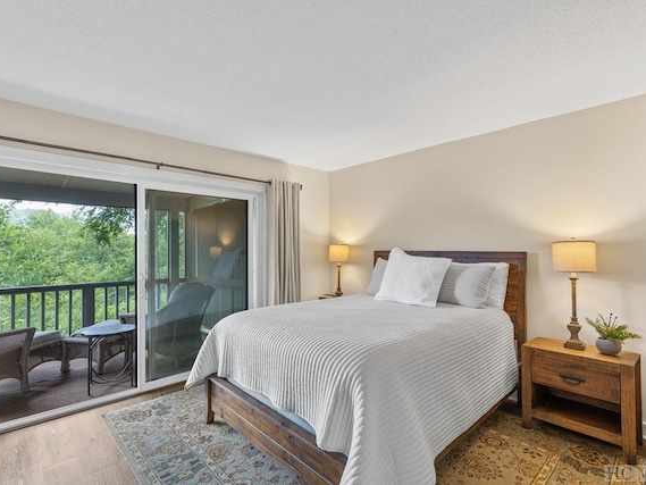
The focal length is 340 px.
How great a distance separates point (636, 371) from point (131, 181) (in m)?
4.06

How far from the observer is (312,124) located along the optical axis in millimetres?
3016

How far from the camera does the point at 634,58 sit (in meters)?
2.01

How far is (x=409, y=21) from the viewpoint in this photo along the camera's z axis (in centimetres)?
165

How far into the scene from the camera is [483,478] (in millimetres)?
1911

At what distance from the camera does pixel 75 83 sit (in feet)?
7.23

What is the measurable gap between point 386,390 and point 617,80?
8.22 ft

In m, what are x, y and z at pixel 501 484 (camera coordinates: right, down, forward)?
(0.98, 1.33, 1.87)

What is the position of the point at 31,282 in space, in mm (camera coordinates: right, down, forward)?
(-3076, 418, 3463)

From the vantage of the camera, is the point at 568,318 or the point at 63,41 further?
the point at 568,318

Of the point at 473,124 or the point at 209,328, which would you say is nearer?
the point at 473,124

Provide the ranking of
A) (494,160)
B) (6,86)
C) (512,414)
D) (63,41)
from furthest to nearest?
(494,160) > (512,414) > (6,86) > (63,41)

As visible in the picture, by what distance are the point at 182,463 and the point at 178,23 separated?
248 centimetres

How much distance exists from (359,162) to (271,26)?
276 centimetres

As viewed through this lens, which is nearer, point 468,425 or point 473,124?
point 468,425

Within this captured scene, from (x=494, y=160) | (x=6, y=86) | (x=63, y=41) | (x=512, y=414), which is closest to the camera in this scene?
(x=63, y=41)

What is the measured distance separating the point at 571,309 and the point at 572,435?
90cm

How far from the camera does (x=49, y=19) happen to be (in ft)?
5.23

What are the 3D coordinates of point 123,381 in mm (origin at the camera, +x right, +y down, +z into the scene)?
(-2023, 1400, 3345)

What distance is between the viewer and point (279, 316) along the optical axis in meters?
2.38

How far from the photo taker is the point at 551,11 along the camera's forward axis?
1607 mm

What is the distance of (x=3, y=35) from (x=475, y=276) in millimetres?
3459

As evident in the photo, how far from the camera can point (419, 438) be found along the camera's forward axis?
1.58 m
